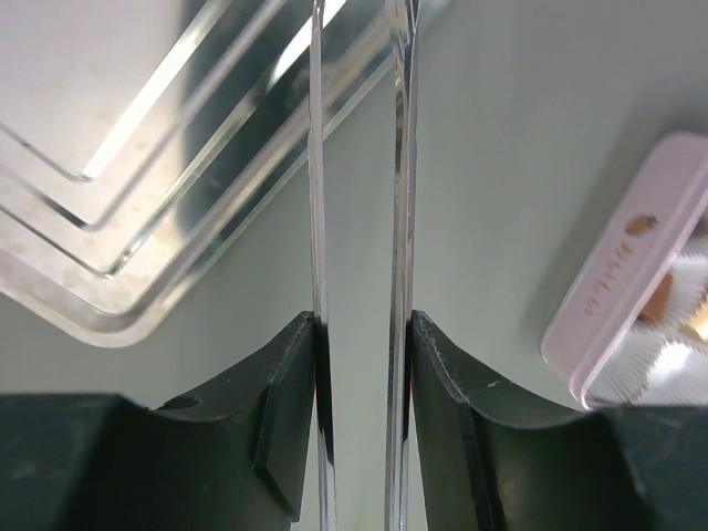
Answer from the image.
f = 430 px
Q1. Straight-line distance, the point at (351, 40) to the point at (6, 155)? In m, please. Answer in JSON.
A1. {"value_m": 0.211}

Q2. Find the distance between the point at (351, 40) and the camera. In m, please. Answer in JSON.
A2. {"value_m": 0.238}

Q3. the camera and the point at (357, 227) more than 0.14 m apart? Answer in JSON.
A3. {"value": true}

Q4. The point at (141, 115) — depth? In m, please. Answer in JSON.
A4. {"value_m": 0.247}

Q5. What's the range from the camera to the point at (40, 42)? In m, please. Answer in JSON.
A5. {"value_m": 0.230}

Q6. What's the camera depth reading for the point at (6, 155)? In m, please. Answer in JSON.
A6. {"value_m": 0.250}

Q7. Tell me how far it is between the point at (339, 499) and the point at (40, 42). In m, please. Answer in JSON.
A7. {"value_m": 0.381}

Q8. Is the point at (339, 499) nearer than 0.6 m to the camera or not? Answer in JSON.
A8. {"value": true}

